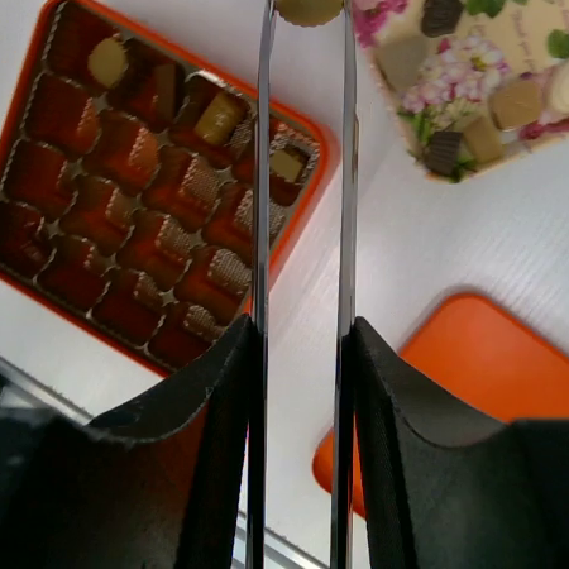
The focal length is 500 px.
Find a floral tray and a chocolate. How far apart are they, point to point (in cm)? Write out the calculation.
Floral tray: pixel (532, 13), depth ≈ 27.4 cm
Chocolate: pixel (443, 9), depth ≈ 26.9 cm
Difference in the image plane ≈ 5.2 cm
Depth difference = 27.4 - 26.9 = 0.5 cm
Distance = √(difference in the image plane² + depth difference²) = √(5.2² + 0.5²) = 5.2 cm
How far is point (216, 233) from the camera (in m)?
0.33
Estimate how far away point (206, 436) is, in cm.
7.1
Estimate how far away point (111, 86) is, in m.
0.31
